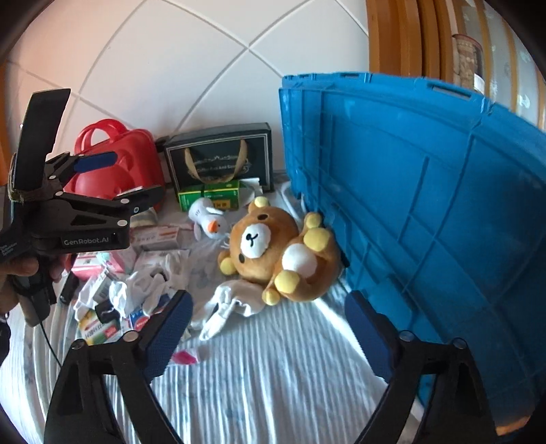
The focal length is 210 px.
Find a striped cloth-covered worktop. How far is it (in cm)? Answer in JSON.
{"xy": [273, 376], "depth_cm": 22.1}
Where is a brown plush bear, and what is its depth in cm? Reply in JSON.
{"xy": [273, 252], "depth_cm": 28.2}
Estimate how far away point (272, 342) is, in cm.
25.9
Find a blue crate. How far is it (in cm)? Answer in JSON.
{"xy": [426, 204], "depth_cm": 10.5}
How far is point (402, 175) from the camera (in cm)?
12.1
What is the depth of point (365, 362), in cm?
22.0
